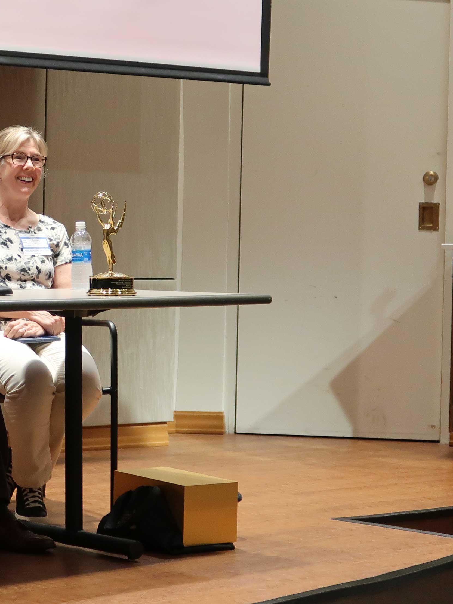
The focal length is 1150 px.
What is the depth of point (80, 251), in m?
3.213
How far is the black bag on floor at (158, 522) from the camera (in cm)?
306.6
